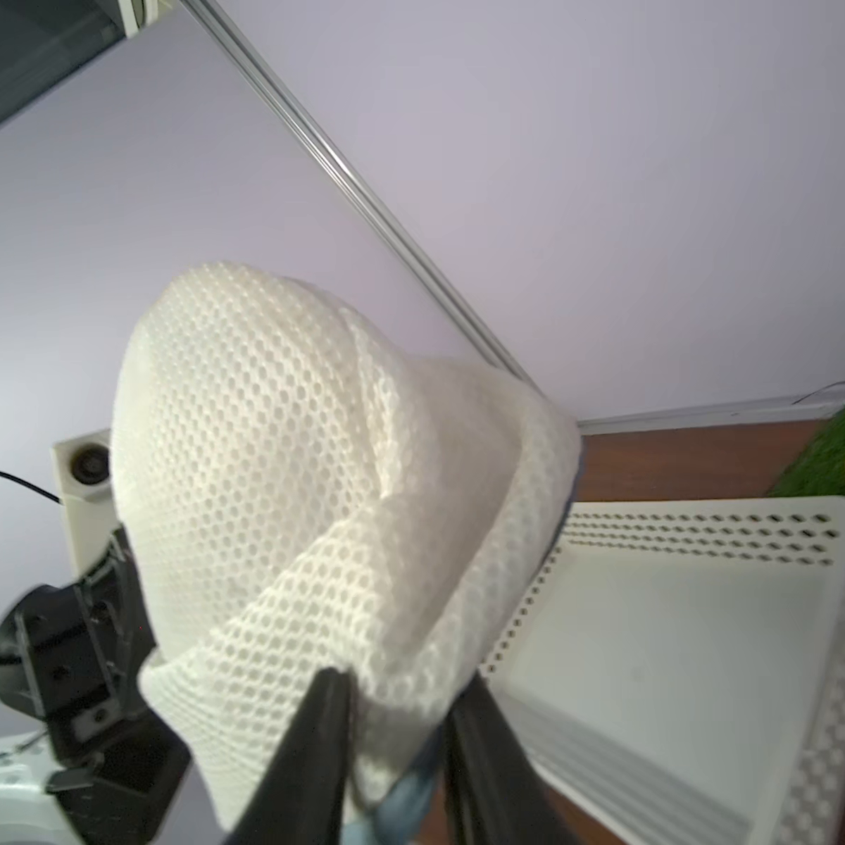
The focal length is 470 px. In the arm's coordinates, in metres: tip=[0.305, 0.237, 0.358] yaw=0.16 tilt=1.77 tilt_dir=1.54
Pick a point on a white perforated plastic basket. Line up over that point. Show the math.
White perforated plastic basket: at (683, 661)
Where the gripper would land: (377, 694)
Gap right in the image ~ 0.053 m
Gap up in the image ~ 0.292 m
Image right, in the arm's axes = (cos(yaw), sin(yaw)) = (cos(0.16), sin(0.16)) = (0.987, 0.159)
Image up, in the arm's axes = (-sin(yaw), cos(yaw)) = (-0.159, 0.987)
Move = gap right * image right + gap up * image up = 0.053 * (0.987, 0.159) + 0.292 * (-0.159, 0.987) = (0.006, 0.297) m
New position = tip + move = (0.305, 0.237) + (0.006, 0.297) = (0.311, 0.534) m
Length of the move = sqrt(0.006**2 + 0.297**2) = 0.297 m
Lined up before the move (within 0.02 m)? 0.297 >= 0.02, so no
